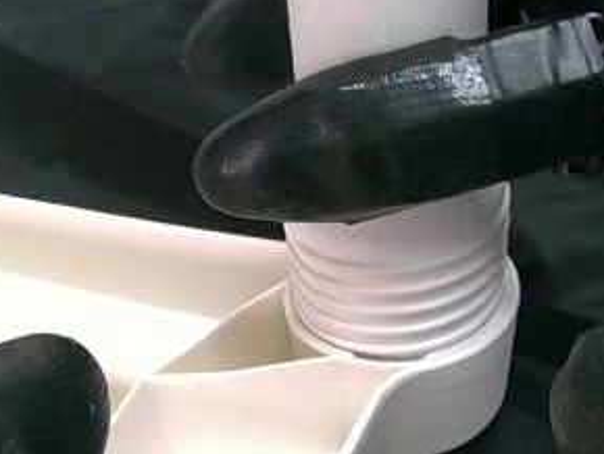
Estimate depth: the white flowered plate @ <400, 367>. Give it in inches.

No white flowered plate in this image.

